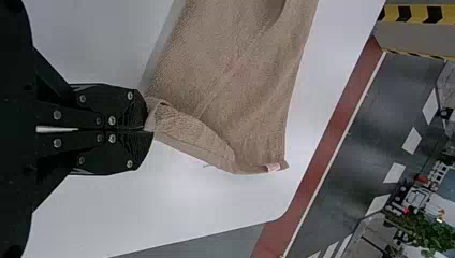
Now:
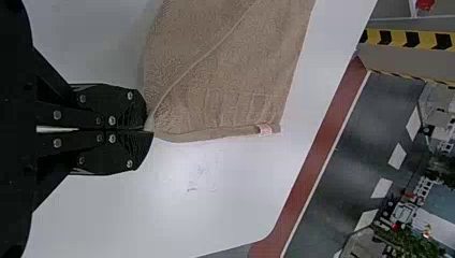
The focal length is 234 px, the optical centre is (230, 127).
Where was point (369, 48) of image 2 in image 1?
[386, 26]
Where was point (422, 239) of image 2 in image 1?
[435, 223]
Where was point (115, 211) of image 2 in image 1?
[133, 186]
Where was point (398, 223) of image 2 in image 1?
[411, 207]
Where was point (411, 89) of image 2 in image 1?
[429, 71]
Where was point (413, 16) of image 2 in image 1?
out of view
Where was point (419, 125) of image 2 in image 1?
[436, 108]
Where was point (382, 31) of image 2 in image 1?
[401, 7]
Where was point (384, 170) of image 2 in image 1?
[397, 155]
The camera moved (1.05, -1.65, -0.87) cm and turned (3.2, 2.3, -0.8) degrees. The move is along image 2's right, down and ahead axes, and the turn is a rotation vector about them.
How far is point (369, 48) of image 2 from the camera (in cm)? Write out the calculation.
Match in image 1: (386, 26)
Lens distortion: small
Without the rotation = (386, 26) rotated by (-3.2, -2.3, 0.8) degrees = (371, 45)
Disparity in y = 45 - 48 = -3 px, too small to triangulate
Estimated depth ≈ 220.0 cm
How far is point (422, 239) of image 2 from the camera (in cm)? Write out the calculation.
Match in image 1: (435, 223)
Lens distortion: small
Without the rotation = (435, 223) rotated by (-3.2, -2.3, 0.8) degrees = (422, 238)
Disparity in y = 238 - 239 = -1 px, too small to triangulate
Estimated depth ≈ 731.8 cm
